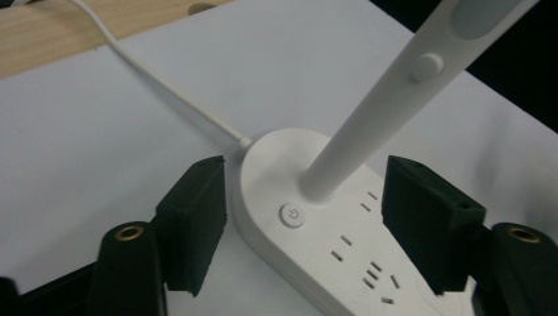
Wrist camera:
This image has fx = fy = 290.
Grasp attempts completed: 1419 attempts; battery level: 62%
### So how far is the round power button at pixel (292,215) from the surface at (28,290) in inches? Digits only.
5.5

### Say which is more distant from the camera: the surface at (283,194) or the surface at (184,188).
surface at (283,194)

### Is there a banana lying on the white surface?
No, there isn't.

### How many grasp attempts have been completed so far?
So far, 1419 grasp attempts have been completed.

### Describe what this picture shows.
Two black gripper fingers are positioned around a white device with a slanted post, a power button, outlet slots and a cord, resting on a white surface.

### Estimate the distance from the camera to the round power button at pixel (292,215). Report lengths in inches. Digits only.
6.8

